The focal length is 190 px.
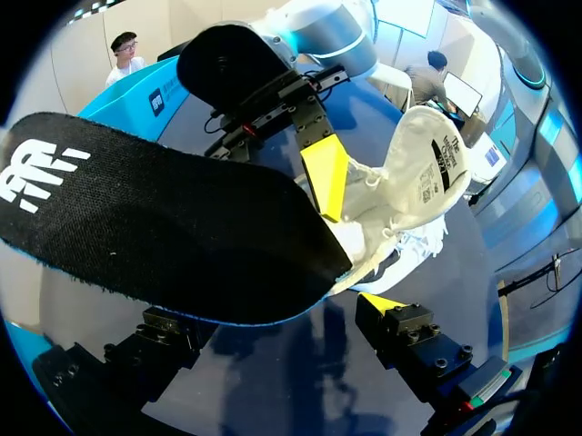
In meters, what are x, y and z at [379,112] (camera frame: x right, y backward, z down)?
(0.247, -0.420, -0.301)

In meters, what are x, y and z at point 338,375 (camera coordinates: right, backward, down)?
(0.050, -0.143, 0.154)

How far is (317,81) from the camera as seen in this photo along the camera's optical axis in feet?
0.362

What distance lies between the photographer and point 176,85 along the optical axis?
0.342 m

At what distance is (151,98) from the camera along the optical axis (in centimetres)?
24.8

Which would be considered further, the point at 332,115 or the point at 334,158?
the point at 332,115

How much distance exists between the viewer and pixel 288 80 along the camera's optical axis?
110 millimetres

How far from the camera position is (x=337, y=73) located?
4.08 inches

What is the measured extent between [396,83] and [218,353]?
176.0cm

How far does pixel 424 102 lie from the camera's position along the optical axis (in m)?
1.238

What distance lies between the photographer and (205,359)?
143 mm

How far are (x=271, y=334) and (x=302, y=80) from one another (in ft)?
0.712

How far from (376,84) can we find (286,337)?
2.069 m

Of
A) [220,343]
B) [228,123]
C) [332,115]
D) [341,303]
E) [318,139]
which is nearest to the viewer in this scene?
[318,139]

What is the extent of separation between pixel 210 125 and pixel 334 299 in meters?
0.374

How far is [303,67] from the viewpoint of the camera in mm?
605

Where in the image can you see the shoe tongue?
[438,161]

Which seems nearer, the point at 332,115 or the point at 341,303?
the point at 341,303
